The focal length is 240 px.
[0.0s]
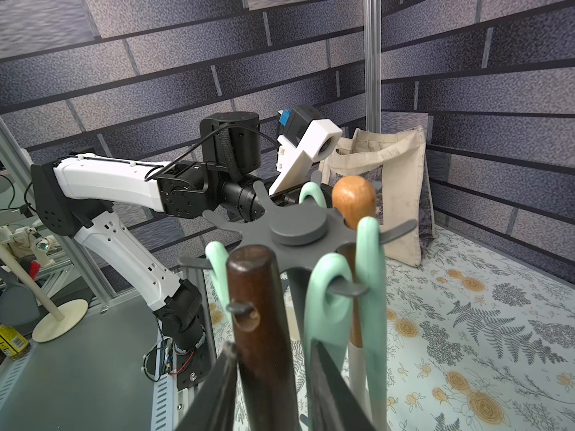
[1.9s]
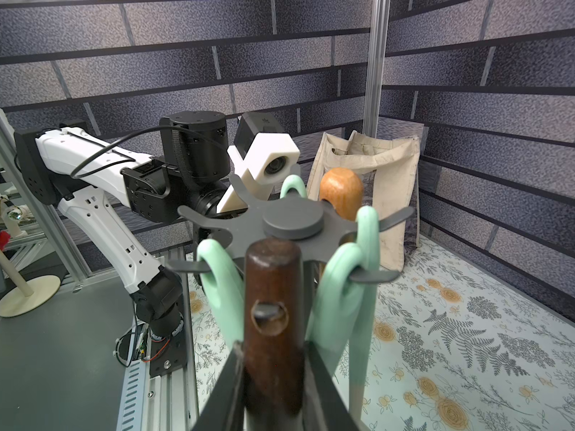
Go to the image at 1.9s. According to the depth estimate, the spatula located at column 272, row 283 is 7.4 centimeters from the camera.
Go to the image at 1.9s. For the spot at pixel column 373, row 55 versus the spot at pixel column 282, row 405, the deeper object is the spot at pixel column 373, row 55.
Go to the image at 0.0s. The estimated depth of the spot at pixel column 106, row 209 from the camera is 41.9 centimeters.
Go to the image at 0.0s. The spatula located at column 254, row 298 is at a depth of 7.8 centimeters.
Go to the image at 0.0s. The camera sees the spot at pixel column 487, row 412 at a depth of 37.9 centimeters.
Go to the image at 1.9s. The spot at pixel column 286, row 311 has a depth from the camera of 7.5 centimeters.
